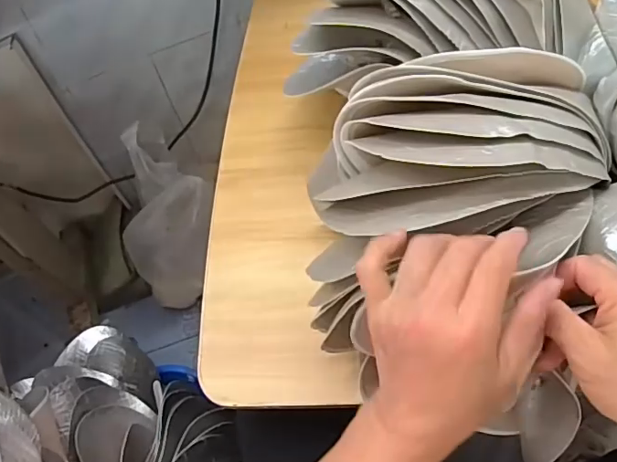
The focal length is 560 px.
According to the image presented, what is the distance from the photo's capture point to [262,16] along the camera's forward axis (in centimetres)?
66.5

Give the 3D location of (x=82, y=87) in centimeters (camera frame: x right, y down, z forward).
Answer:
(-37.8, -23.3, 84.6)

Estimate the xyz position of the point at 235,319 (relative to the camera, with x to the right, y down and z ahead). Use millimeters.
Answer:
(-67, 77, 499)

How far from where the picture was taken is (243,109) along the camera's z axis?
1.966 ft

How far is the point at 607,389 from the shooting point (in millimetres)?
252

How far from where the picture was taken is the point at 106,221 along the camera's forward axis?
1.045 meters

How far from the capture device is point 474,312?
0.258 m

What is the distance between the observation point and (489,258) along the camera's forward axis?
27.5cm

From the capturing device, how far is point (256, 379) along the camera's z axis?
476 millimetres

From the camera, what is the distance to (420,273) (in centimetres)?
28.5

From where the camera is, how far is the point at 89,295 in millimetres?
1016
